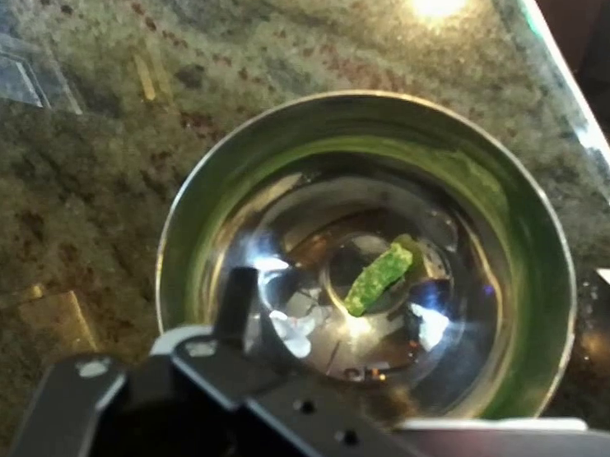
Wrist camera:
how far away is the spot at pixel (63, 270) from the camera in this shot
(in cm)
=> 25.9 centimetres.
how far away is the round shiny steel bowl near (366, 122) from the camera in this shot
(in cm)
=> 18.7 centimetres.
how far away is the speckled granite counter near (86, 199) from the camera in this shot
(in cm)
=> 25.5 centimetres.
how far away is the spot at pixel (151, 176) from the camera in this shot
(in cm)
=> 24.9 centimetres.
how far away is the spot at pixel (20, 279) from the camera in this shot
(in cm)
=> 26.3 centimetres.
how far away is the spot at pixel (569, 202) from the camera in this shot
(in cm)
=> 22.2 centimetres.
